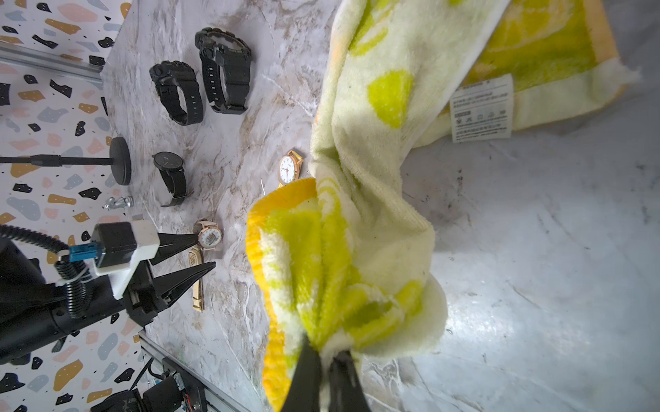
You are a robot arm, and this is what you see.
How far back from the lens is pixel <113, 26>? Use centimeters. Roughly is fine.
55 cm
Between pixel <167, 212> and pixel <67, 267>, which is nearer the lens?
pixel <67, 267>
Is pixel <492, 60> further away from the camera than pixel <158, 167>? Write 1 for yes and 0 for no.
0
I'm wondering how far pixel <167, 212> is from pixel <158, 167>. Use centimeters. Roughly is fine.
13 cm
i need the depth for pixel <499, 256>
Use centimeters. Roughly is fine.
15 cm
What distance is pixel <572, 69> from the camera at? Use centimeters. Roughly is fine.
12 cm
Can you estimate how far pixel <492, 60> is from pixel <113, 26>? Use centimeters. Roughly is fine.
80 cm
